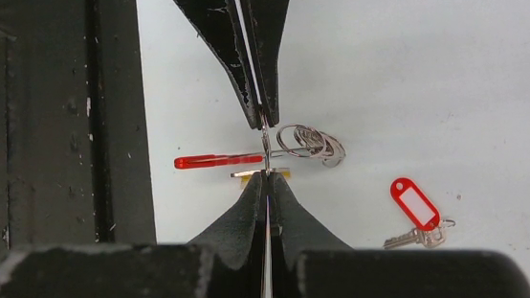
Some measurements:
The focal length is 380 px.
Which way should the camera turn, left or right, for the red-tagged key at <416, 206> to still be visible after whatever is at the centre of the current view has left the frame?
right
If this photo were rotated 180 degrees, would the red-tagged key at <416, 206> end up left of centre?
yes
